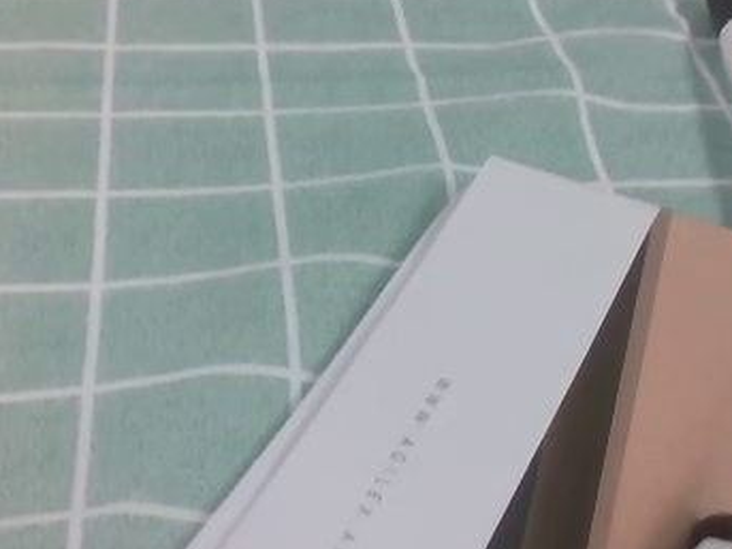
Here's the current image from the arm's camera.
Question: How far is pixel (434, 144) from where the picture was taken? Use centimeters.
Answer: About 39.7 cm.

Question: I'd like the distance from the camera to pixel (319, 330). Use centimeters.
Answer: Its depth is about 32.6 cm.

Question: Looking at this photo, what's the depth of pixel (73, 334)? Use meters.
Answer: Depth: 0.321 m.

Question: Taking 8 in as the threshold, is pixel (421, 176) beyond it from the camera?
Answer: Yes

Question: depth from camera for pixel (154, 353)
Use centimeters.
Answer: Estimated at 31.7 cm.

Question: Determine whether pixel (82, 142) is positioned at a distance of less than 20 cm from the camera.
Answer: No

